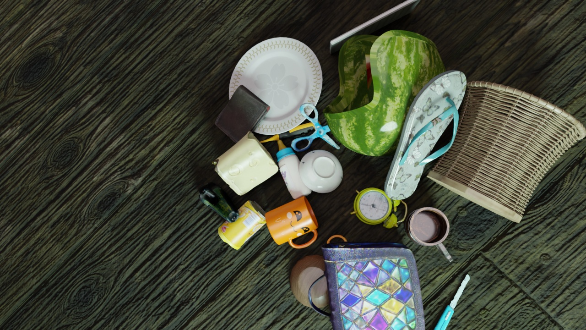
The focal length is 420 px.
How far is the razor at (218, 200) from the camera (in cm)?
96.8
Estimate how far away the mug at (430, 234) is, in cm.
86.0
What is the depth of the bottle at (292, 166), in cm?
97.1
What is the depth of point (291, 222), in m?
0.905
